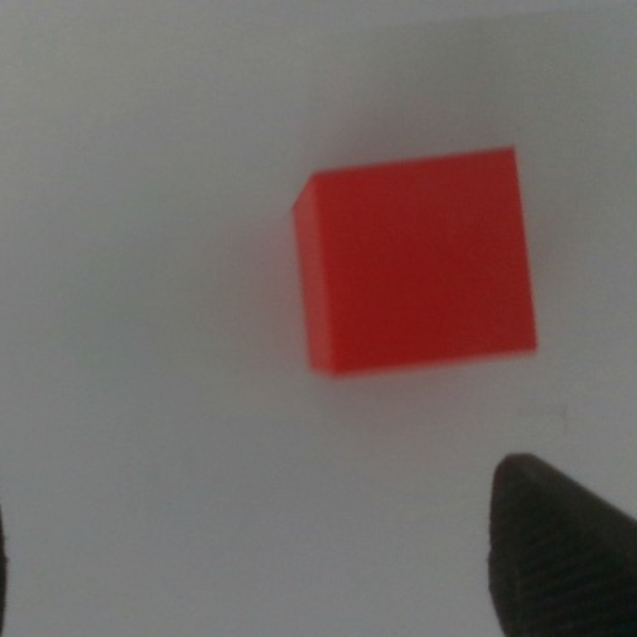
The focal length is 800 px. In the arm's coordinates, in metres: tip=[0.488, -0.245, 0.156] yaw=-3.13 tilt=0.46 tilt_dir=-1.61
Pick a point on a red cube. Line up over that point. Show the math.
Red cube: at (418, 262)
Where the gripper would land: (242, 444)
Gap right in the image ≈ 0.046 m
Gap up in the image ≈ 0.047 m
Image right, in the arm's axes = (cos(yaw), sin(yaw)) = (cos(-3.13), sin(-3.13)) = (-1.000, -0.012)
Image up, in the arm's axes = (-sin(yaw), cos(yaw)) = (0.012, -1.000)
Move = gap right × image right + gap up × image up = 0.046 × (-1.000, -0.012) + 0.047 × (0.012, -1.000) = (-0.045, -0.048) m
New position = tip + move = (0.488, -0.245) + (-0.045, -0.048) = (0.443, -0.293) m
Distance to move = √((-0.045)² + (-0.048)²) = 0.066 m
Lined up before the move (within 0.02 m)? 0.066 ≥ 0.02, so no
